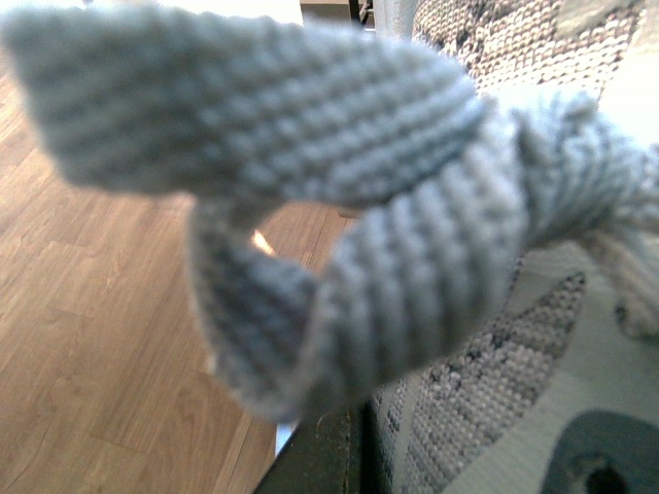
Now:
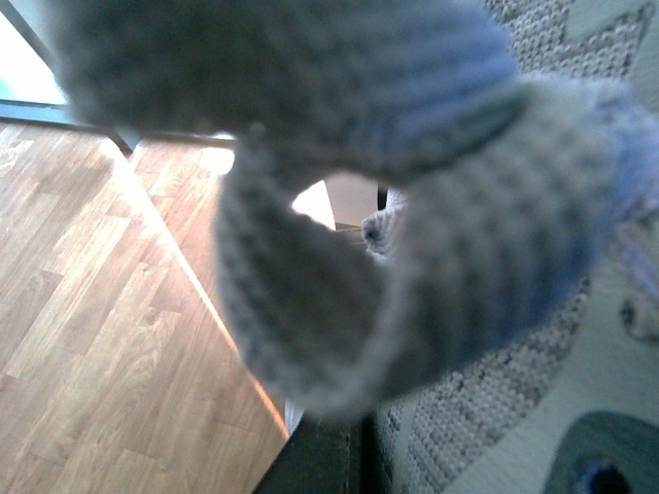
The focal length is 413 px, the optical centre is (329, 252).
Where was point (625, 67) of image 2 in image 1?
moved
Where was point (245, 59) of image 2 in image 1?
moved
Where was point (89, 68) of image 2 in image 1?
moved
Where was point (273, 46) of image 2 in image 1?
moved
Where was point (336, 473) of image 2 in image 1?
on the gripper
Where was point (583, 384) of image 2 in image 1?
moved
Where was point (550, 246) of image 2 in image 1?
moved
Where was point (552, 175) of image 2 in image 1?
moved
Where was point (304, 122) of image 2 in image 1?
moved
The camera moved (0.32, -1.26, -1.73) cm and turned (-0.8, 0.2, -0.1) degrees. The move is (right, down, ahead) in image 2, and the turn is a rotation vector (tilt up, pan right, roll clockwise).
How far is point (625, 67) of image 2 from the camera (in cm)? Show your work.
Same point in image 1: it moved, so can't triangulate
Estimated depth ≈ 6.0 cm
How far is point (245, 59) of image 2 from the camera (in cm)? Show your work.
Same point in image 1: it moved, so can't triangulate
Estimated depth ≈ 5.4 cm
